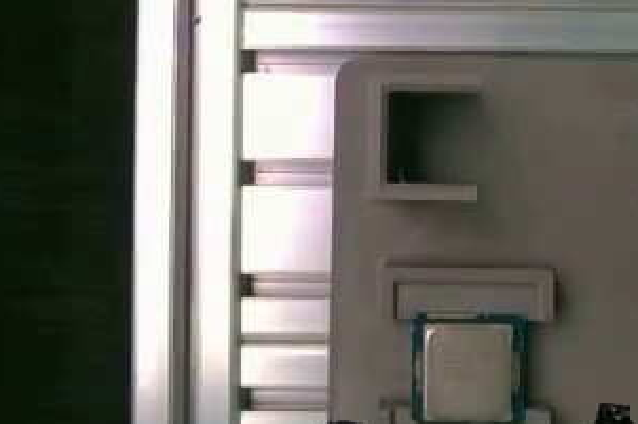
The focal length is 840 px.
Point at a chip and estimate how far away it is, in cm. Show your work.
Pixel: (465, 357)
Edges: (415, 369), (522, 369)
Apparent size = 522 - 415 = 107 px
Physical size: about 3.6 cm
Distance = focal length * physical size / apparent size = 840 * 3.6 / 107 = 28.3 cm
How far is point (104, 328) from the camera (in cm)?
114.7
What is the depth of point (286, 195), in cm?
29.9
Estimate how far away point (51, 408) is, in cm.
114.4
